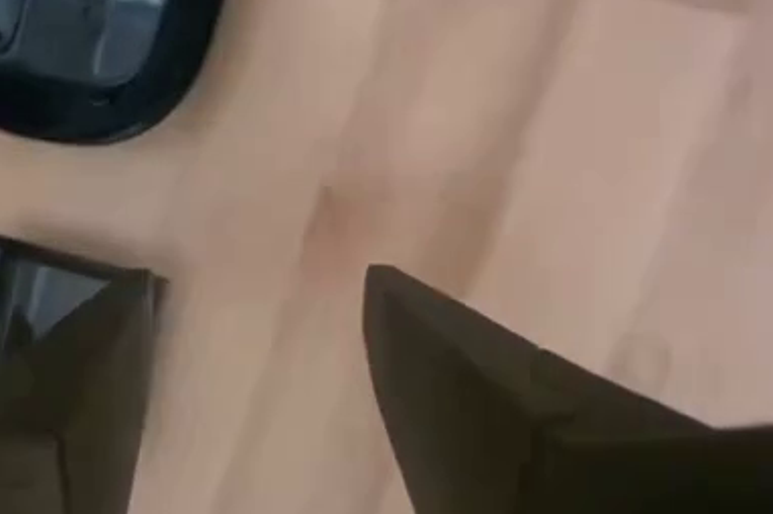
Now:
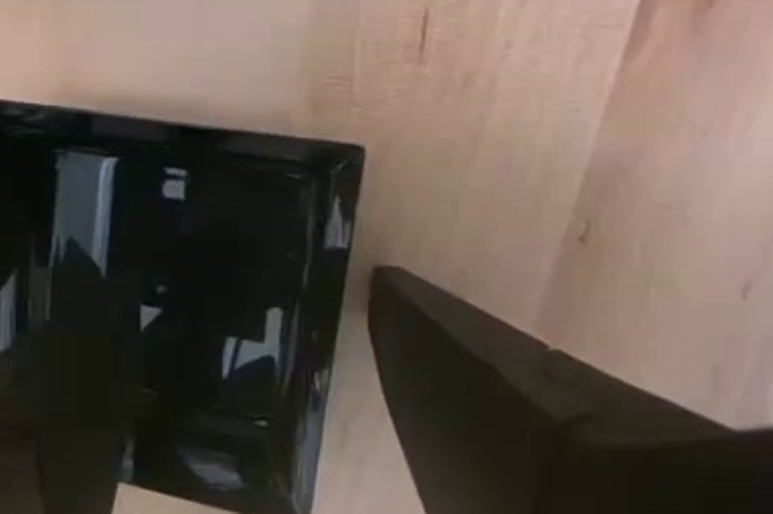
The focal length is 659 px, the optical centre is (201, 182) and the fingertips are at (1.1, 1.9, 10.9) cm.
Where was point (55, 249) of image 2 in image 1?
[10, 312]
